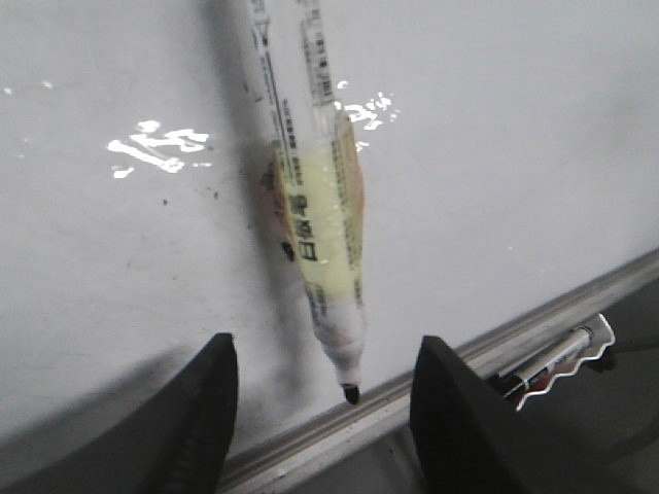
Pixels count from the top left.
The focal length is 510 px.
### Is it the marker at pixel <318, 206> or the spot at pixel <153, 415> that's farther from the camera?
the marker at pixel <318, 206>

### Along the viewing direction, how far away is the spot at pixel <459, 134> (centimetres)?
19.0 centimetres

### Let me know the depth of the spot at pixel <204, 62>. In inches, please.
5.1 inches

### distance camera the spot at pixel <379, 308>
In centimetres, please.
18.5 centimetres

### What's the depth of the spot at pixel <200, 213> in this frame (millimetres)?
137 millimetres

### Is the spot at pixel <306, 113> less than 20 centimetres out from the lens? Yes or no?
yes

